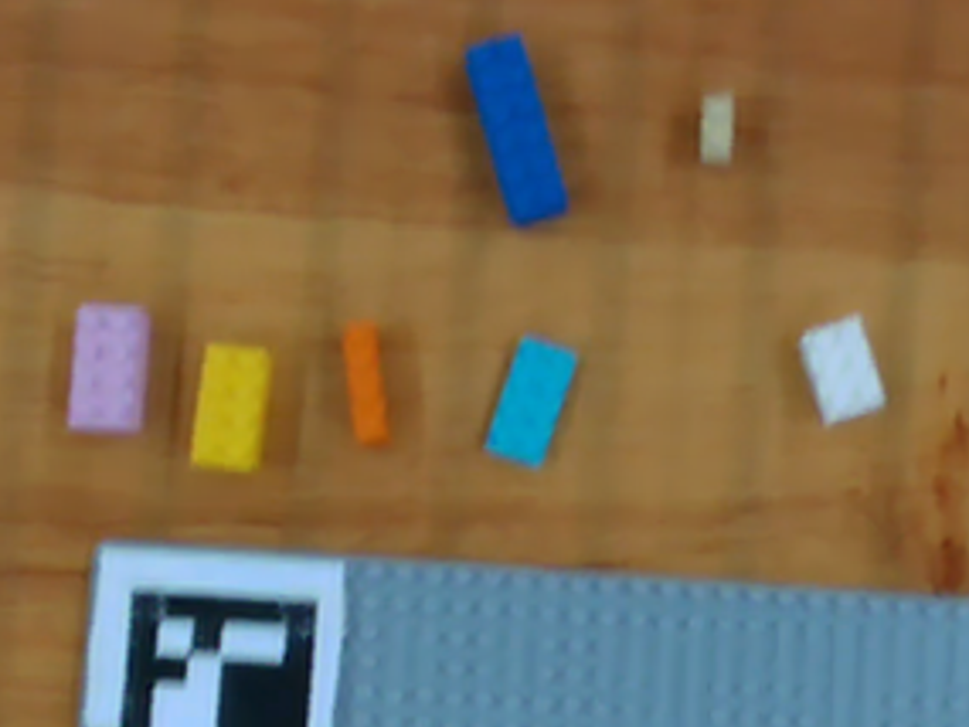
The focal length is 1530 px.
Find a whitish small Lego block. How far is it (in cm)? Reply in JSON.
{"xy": [834, 344], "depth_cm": 41.4}
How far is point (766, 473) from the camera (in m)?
0.420
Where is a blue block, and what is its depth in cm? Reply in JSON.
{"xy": [504, 83], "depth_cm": 41.3}
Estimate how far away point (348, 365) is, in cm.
41.1
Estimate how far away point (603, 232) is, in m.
0.422
